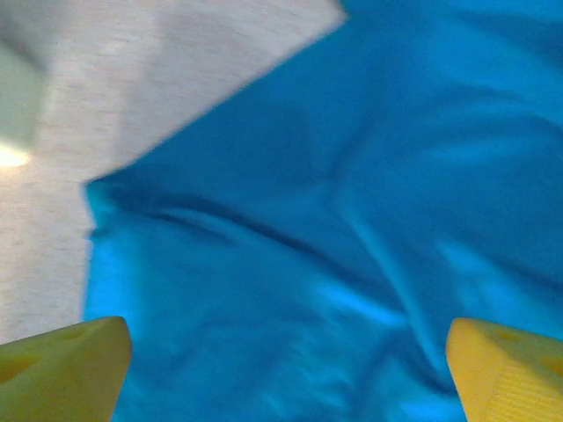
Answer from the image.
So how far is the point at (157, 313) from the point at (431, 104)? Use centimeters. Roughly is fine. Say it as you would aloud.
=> Twenty-nine centimetres.
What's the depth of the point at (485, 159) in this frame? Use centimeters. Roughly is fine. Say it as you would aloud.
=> Twenty-six centimetres.
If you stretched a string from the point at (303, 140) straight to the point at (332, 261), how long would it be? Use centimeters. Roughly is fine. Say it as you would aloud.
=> Eleven centimetres.
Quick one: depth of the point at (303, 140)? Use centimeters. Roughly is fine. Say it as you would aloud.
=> Thirty centimetres.
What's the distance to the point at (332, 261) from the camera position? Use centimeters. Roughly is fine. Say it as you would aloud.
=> Twenty-seven centimetres.
